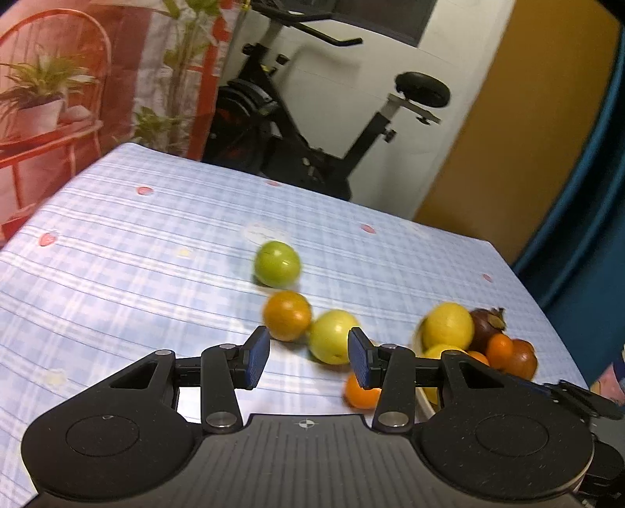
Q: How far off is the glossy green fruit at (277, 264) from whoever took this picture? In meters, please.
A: Roughly 0.273 m.
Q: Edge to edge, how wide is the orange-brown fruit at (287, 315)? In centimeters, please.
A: Roughly 4.1 cm.
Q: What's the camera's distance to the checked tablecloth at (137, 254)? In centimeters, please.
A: Roughly 26.5 cm.
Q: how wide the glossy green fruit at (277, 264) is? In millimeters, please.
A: Roughly 48 mm.
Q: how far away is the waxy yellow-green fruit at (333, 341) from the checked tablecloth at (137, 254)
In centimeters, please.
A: Roughly 21.4 cm.
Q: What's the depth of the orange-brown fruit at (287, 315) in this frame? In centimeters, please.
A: Roughly 23.1 cm.
